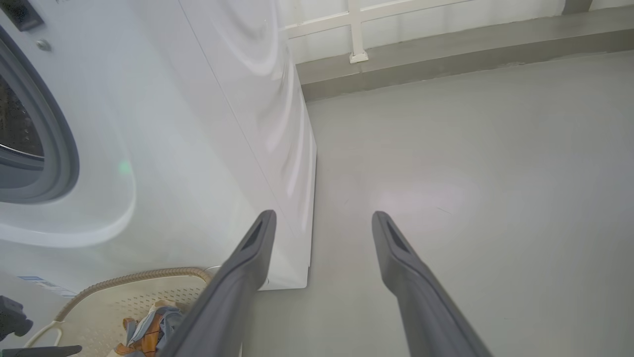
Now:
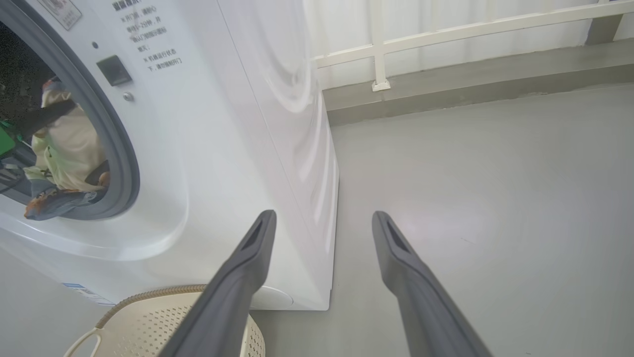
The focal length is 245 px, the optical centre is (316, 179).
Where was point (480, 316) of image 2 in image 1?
[458, 284]
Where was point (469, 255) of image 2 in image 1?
[447, 225]
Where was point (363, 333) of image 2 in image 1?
[342, 308]
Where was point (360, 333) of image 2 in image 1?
[339, 309]
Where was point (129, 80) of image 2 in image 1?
[40, 23]
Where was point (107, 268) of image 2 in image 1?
[60, 257]
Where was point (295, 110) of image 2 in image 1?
[260, 72]
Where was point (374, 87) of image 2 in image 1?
[352, 59]
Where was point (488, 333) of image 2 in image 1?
[466, 301]
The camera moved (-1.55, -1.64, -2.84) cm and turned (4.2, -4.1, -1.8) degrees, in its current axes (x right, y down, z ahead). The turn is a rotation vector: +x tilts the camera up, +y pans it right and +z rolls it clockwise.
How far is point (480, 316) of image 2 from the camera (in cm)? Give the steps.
Same point in image 1: (458, 284)
Lens distortion: small
With the camera's turn undone = (458, 284) rotated by (-4.2, 4.1, 1.8) degrees = (484, 317)
Parallax in x = 484 - 480 = 4 px, too small to triangulate
Estimated depth ≈ 37.7 cm
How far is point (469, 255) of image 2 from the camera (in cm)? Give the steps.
Same point in image 1: (447, 225)
Lens distortion: small
With the camera's turn undone = (447, 225) rotated by (-4.2, 4.1, 1.8) degrees = (471, 251)
Parallax in y = 251 - 255 = -4 px, too small to triangulate
Estimated depth ≈ 45.8 cm
